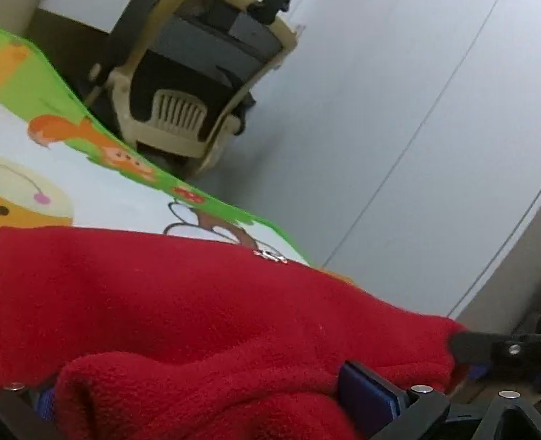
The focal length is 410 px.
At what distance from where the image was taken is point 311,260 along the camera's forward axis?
3.938 ft

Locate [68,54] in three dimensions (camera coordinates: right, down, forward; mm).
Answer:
(-685, -609, 1224)

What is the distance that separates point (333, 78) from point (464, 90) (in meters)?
0.506

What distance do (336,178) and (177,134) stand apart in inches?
19.09

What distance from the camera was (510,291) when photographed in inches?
34.61

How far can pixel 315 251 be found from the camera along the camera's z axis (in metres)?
1.194

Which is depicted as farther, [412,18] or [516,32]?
[412,18]

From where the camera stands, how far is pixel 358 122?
3.892ft

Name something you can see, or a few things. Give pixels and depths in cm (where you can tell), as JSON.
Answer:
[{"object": "office chair", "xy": [200, 69], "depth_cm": 113.0}, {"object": "red fleece garment", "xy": [162, 302]}]

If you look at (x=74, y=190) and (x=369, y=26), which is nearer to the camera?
(x=74, y=190)

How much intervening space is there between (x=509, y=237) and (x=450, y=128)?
1.049 feet

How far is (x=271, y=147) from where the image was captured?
1493mm

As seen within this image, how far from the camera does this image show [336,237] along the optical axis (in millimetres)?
1147

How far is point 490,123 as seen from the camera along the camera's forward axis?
857 millimetres

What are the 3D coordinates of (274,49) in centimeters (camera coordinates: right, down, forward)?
(2.5, -52.8, 117.8)

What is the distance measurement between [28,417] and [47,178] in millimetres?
373

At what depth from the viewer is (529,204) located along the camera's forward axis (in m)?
0.746

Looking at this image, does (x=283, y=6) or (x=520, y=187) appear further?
(x=283, y=6)
